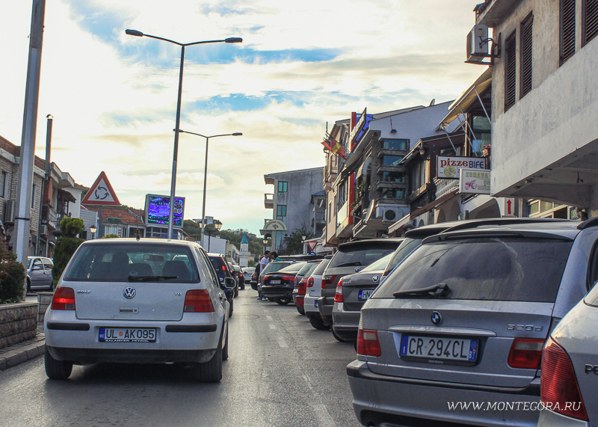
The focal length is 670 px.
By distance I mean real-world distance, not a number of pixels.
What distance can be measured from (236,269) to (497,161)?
75.4 ft

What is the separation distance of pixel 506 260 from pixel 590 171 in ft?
32.7

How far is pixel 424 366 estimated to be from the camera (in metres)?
3.94

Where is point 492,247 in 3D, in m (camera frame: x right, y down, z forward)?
(1.16, 0.21, 4.02)

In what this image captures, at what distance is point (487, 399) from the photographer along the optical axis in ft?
11.7

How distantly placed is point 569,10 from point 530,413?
1123cm

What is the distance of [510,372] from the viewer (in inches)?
140

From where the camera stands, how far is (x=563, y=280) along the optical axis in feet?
11.6

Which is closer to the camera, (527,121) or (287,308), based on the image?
(527,121)

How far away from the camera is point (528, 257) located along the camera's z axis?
12.5 feet

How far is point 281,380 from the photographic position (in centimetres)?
761

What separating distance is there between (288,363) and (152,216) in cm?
3153

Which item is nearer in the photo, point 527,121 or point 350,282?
point 350,282

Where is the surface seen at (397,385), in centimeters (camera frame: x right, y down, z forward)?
(59, 104, 402)

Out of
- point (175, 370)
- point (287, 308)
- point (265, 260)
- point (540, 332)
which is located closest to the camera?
point (540, 332)

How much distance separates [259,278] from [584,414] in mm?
26947

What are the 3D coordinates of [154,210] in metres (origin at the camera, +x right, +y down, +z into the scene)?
(-8.49, -0.18, 39.16)

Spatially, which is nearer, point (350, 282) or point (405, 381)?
point (405, 381)

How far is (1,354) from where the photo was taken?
8227 millimetres

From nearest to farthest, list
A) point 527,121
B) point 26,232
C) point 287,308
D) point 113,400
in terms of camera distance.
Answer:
1. point 113,400
2. point 26,232
3. point 527,121
4. point 287,308

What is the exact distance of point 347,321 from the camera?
30.1 feet

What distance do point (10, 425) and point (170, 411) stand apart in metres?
1.28

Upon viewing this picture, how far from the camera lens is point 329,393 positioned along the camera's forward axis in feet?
22.3
